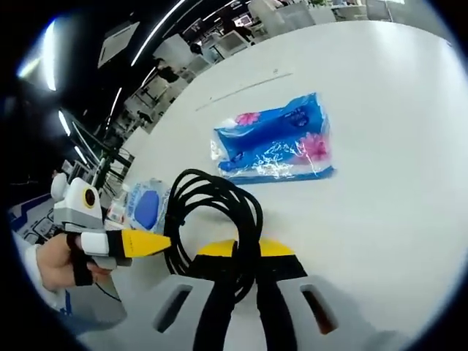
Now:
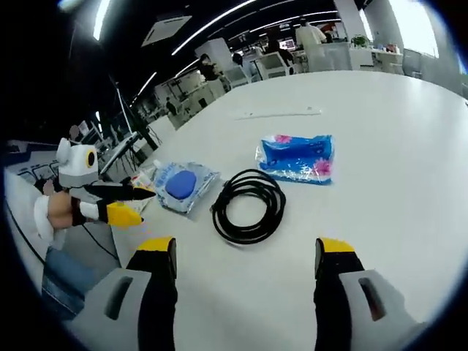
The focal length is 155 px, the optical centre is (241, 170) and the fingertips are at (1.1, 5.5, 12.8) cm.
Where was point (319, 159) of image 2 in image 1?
[305, 136]
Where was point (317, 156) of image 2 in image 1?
[301, 131]
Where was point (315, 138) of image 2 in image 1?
[291, 104]
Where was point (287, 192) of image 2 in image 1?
[267, 201]
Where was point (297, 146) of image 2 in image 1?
[267, 123]
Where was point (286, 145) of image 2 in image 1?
[251, 126]
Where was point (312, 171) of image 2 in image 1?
[301, 158]
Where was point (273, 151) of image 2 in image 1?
[233, 140]
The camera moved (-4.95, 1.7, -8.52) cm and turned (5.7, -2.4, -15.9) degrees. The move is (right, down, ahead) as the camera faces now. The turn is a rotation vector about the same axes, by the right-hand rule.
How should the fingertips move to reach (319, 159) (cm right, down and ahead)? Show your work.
In image 1: (305, 136)
Lens distortion: small
Corrected for the turn = (305, 136) rotated by (-5.7, 2.4, 15.9) degrees = (317, 171)
Disparity in y = 171 − 159 = 12 px
Pixels from centre = 171 − 170 = 1 px
Depth = (focal length × move down − pixels from centre × move ahead) ÷ disparity = (155 × 1.7 − 1 × (-8.52)) ÷ 12 = (263.5 − (-8.52)) ÷ 12 = 272.02 ÷ 12 = 22.7 cm
Right of the camera ≈ 12.4 cm
Down from the camera ≈ -1.8 cm
Offset = (right, down, depth) − fingertips = (12.4, -1.8, 22.7) − (1.1, 5.5, 12.8) = (11.3, -7.3, 9.9) cm
Between the fingers? no
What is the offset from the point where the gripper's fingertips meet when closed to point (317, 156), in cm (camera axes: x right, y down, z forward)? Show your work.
In image 1: (301, 131)
Lens distortion: small
Corrected for the turn = (301, 131) rotated by (-5.7, 2.4, 15.9) degrees = (314, 165)
Disparity in y = 165 − 156 = 9 px, too small to triangulate
Estimated depth ≈ 22.9 cm
Right of the camera ≈ 12.3 cm
Down from the camera ≈ -2.4 cm
Offset = (right, down, depth) − fingertips = (12.3, -2.4, 22.9) − (1.1, 5.5, 12.8) = (11.2, -7.9, 10.1) cm
Between the fingers? no
